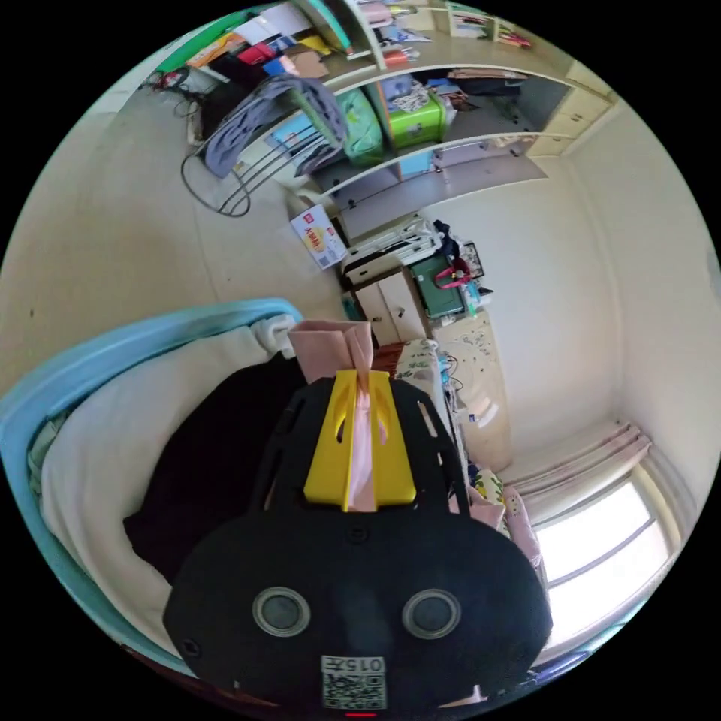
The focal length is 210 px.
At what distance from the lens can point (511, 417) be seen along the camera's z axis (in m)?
2.080

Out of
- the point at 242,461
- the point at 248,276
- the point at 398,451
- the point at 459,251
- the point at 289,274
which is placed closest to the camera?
the point at 398,451

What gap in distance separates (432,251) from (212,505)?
1723 millimetres

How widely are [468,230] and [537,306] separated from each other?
1.054 meters

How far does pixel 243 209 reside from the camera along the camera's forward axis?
691mm

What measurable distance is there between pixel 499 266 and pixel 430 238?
3.063 ft

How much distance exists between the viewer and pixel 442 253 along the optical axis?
144.2 centimetres

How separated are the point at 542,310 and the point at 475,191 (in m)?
1.392

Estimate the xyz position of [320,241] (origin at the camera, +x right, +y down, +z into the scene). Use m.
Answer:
(-0.290, -0.813, 1.206)

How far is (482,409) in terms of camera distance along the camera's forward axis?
2.091 metres

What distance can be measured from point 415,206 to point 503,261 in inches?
40.16

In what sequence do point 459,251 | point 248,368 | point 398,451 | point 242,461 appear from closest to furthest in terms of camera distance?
point 398,451, point 242,461, point 248,368, point 459,251

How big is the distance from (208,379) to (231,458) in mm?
111

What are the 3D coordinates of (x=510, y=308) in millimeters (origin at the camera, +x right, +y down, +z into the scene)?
(1462, -590, 1770)

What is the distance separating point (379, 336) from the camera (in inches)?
61.17

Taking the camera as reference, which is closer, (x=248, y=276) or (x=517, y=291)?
(x=248, y=276)

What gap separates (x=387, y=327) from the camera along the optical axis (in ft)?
4.974

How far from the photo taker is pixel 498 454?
2.222 m

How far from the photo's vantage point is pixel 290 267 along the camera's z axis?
0.983m

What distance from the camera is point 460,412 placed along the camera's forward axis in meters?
1.725

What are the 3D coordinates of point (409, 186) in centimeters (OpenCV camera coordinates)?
(45.0, -181.1, 162.4)

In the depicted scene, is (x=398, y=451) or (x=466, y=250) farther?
(x=466, y=250)

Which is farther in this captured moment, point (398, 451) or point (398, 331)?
point (398, 331)
